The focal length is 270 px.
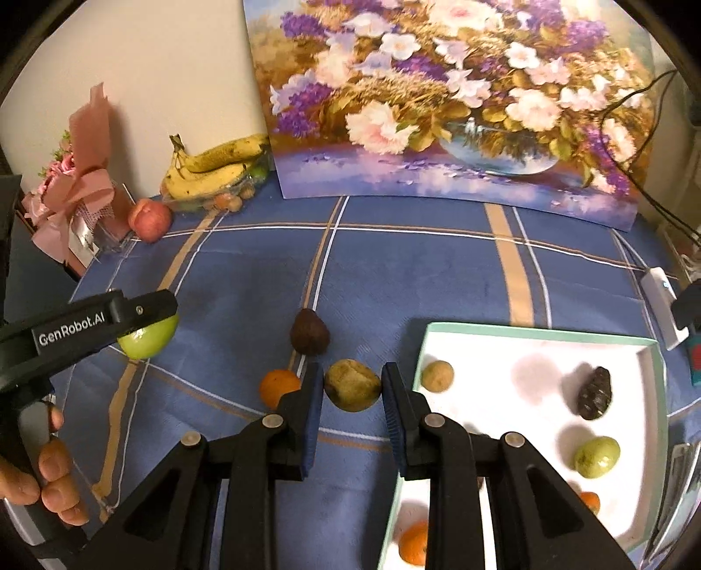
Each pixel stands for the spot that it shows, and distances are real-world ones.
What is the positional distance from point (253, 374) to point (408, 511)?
0.181 m

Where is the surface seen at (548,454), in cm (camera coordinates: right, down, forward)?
(16.7, 12.8, 15.0)

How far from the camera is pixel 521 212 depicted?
29.9 cm

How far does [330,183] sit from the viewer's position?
1.143ft

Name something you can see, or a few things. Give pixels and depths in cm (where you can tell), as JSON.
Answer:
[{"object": "box", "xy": [538, 333], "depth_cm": 18.8}, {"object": "orange", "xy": [278, 387]}, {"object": "dark bumpy fruit", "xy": [594, 393]}, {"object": "bouquet", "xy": [74, 193]}, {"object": "mango", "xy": [149, 340], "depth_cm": 13.2}, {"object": "dark brown fruit", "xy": [309, 332], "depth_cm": 22.3}]

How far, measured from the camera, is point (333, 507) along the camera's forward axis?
0.163 metres

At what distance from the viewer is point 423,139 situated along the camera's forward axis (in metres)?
0.278

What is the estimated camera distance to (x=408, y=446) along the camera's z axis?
0.068 meters

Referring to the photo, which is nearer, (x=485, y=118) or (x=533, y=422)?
(x=533, y=422)

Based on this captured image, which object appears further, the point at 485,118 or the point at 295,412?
the point at 485,118

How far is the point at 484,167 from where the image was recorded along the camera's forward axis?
281mm

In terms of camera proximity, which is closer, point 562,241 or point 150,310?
point 150,310

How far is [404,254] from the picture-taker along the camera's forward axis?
0.281m

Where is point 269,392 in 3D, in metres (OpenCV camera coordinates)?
(-0.064, 0.073, 0.199)

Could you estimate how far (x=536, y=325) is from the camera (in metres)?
0.210

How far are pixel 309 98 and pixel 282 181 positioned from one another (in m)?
0.132

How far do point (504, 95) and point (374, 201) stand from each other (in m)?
0.229

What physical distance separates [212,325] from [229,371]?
63mm
